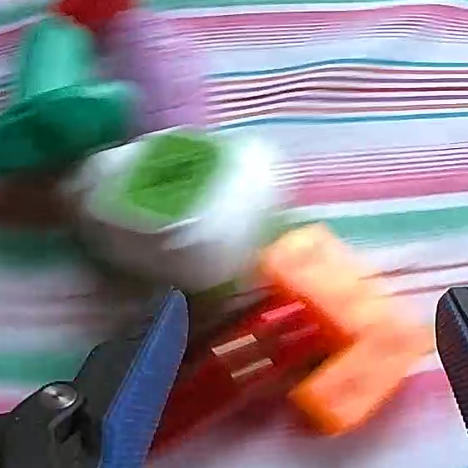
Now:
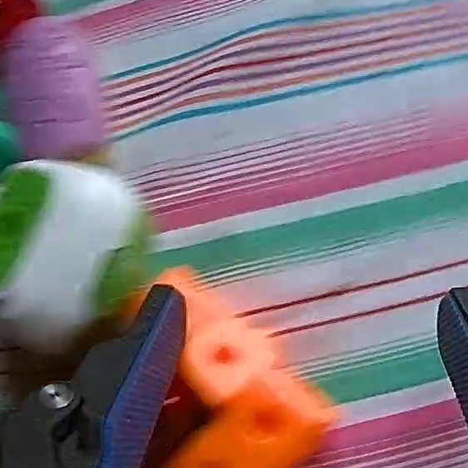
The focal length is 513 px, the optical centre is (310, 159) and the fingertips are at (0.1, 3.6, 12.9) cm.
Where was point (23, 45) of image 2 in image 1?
[126, 30]
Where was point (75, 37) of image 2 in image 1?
[173, 33]
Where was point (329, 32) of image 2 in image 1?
[389, 76]
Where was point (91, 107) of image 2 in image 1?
[193, 98]
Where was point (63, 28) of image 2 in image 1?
[161, 23]
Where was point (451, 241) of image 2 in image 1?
out of view
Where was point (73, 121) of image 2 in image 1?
[178, 107]
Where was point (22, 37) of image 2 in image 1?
[124, 22]
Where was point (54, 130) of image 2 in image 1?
[160, 111]
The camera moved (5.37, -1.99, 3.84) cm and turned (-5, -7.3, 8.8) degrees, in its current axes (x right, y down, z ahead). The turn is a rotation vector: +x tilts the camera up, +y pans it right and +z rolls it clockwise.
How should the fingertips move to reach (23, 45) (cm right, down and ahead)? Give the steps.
Match in image 1: (126, 30)
Lens distortion: too large to triangulate
Depth by eye ≈ 17.2 cm
Right of the camera ≈ -11.0 cm
Down from the camera ≈ -4.4 cm
Offset = (right, down, depth) − fingertips = (-11.0, -4.4, 17.2) − (0.1, 3.6, 12.9) = (-11.1, -8.0, 4.3) cm
Between the fingers? no
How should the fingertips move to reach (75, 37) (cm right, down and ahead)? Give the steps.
Match in image 1: (173, 33)
Lens distortion: too large to triangulate
Depth by eye ≈ 17.8 cm
Right of the camera ≈ -9.0 cm
Down from the camera ≈ -4.7 cm
Offset = (right, down, depth) − fingertips = (-9.0, -4.7, 17.8) − (0.1, 3.6, 12.9) = (-9.1, -8.3, 4.9) cm
Between the fingers? no
